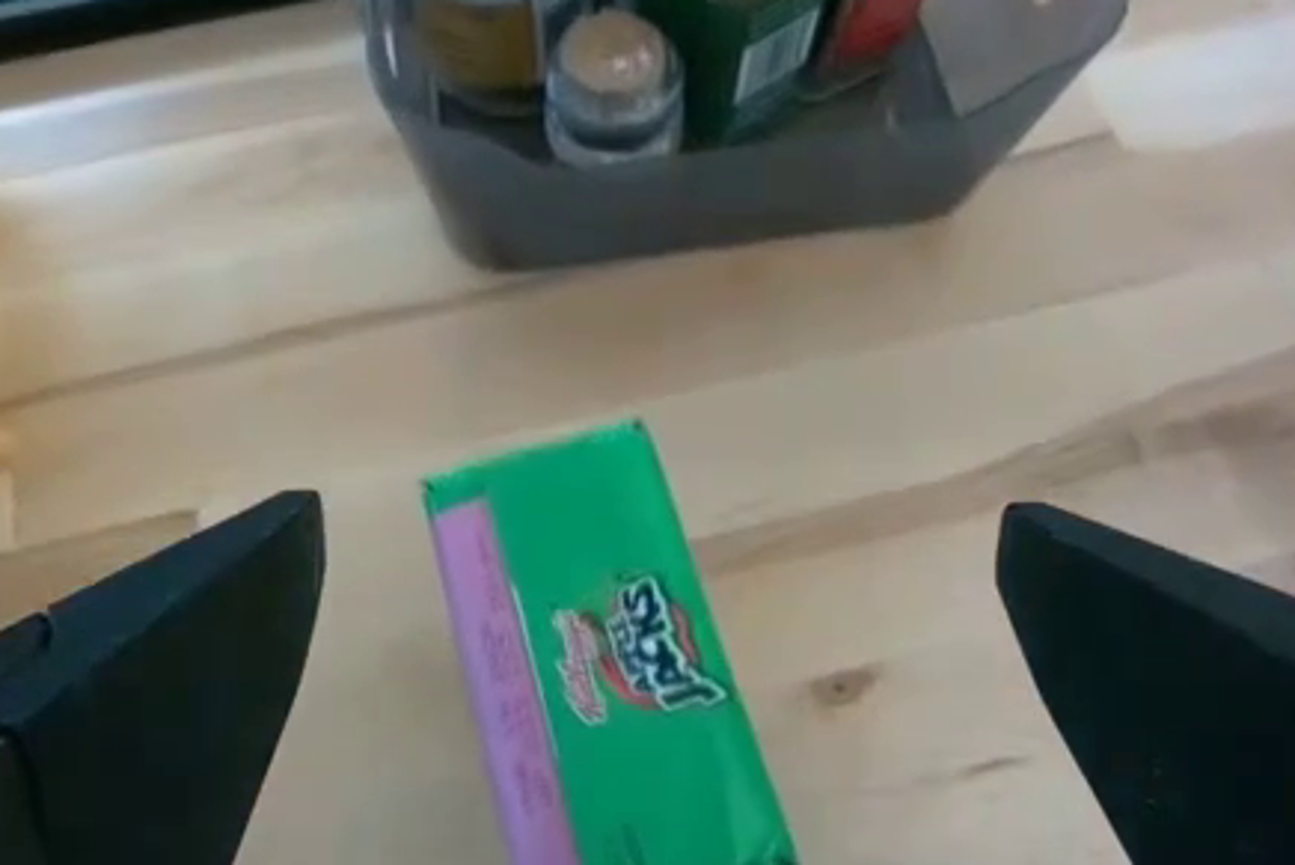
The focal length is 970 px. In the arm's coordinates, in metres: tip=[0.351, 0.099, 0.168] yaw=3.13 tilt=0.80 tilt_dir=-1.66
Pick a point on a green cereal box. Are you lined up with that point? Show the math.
Green cereal box: pixel (640, 807)
Going straight down, the gripper lands at: (627, 608)
Gap right in the image: about 0.001 m
Gap up in the image: about -0.027 m
Image right, in the arm's axes = (cos(yaw), sin(yaw)) = (cos(3.13), sin(3.13)) = (-1.000, 0.012)
Image up, in the arm's axes = (-sin(yaw), cos(yaw)) = (-0.012, -1.000)
Move = gap right * image right + gap up * image up = 0.001 * (-1.000, 0.012) + (-0.027) * (-0.012, -1.000) = (-0.001, 0.027) m
Target = tip + move = (0.351, 0.099) + (-0.001, 0.027) = (0.350, 0.126) m
Distance to move = sqrt((-0.001)^2 + 0.027^2) = 0.027 m
Lined up (within 0.02 m)? 0.027 >= 0.02, so no
